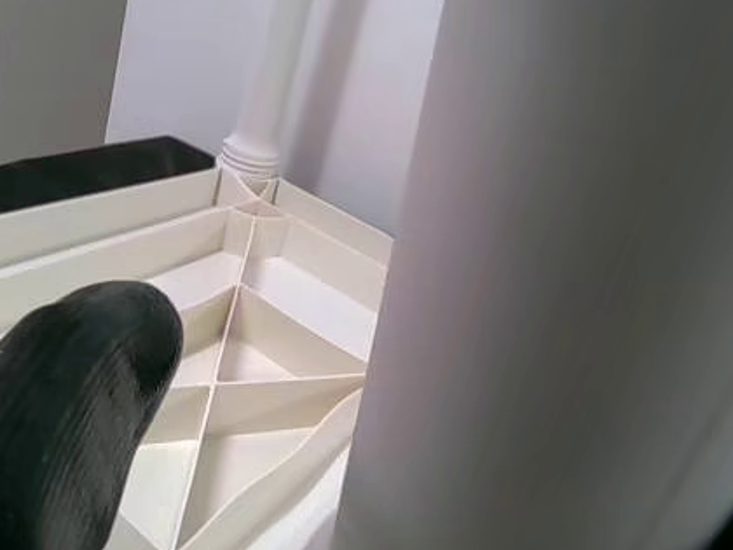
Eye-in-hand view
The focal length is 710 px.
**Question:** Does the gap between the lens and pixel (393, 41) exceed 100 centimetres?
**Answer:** no

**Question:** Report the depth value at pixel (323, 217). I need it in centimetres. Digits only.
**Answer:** 57.4

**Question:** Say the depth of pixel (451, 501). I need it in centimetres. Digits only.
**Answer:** 6.1

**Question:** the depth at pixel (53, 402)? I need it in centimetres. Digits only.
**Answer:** 6.5

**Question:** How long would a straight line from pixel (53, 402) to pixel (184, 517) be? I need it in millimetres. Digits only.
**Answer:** 241

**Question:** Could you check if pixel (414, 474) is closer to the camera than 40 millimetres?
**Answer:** no

